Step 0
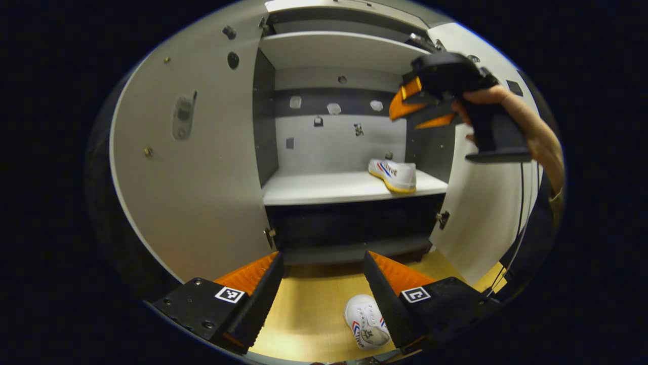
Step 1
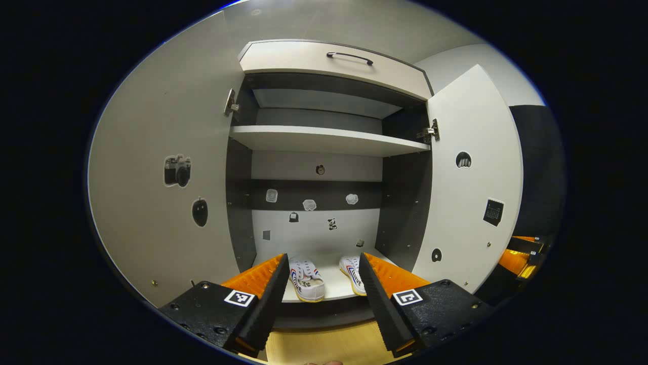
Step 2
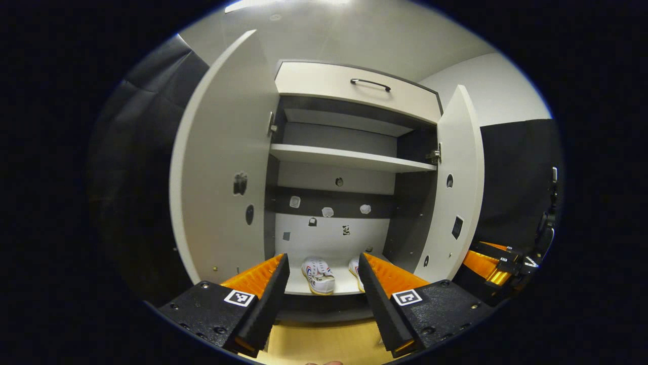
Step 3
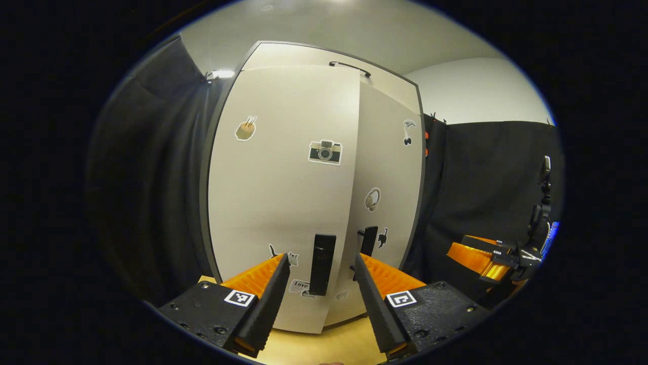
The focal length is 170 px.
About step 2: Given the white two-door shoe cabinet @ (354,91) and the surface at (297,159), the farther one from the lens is the surface at (297,159).
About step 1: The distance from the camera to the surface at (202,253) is 16.6 centimeters.
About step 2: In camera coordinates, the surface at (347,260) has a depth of 59.1 centimeters.
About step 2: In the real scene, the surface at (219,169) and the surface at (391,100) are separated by 45.0 centimeters, point to point.
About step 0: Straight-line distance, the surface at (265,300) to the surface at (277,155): 50.8 centimeters.
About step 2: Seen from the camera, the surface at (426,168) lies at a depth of 41.1 centimeters.
